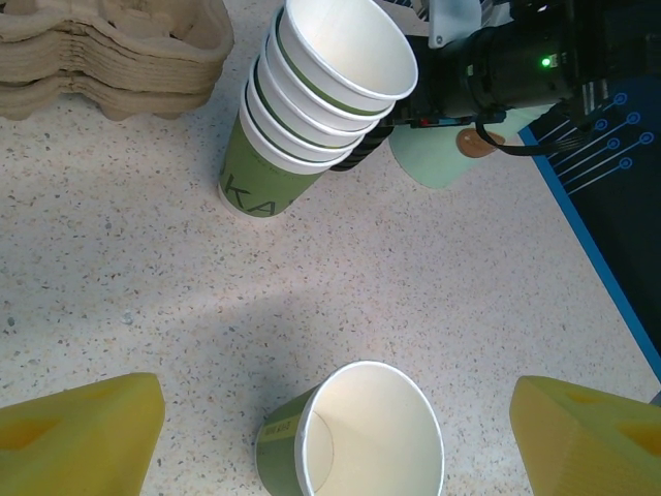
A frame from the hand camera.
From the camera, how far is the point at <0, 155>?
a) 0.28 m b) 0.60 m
a) 0.28 m
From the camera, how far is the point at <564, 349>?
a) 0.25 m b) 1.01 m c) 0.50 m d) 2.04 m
c) 0.50 m
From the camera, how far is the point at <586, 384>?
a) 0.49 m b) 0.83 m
a) 0.49 m
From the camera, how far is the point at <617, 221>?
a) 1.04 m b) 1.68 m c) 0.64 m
c) 0.64 m
